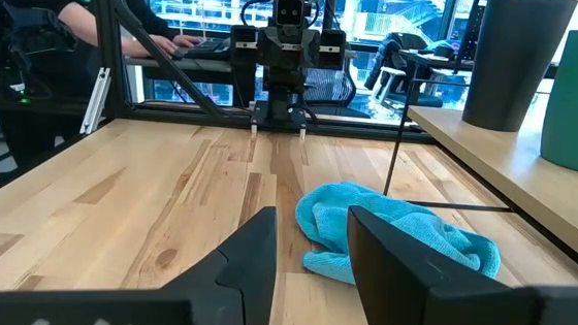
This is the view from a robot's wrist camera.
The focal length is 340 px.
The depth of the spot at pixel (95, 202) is 417 millimetres.
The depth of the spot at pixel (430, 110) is 425 millimetres.
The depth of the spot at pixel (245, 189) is 492 millimetres.
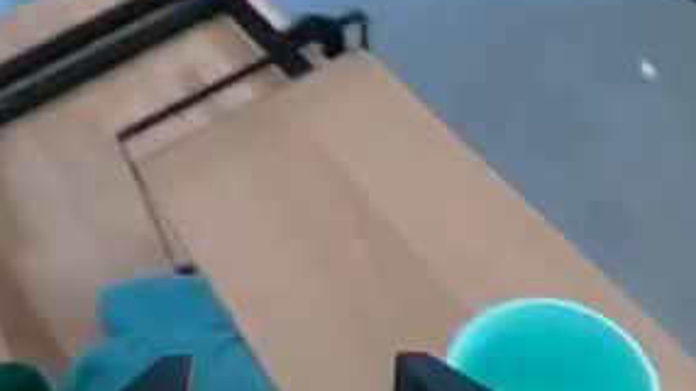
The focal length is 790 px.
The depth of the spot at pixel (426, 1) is 1977 millimetres.
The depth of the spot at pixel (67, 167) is 773 millimetres.
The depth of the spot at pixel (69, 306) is 667 millimetres.
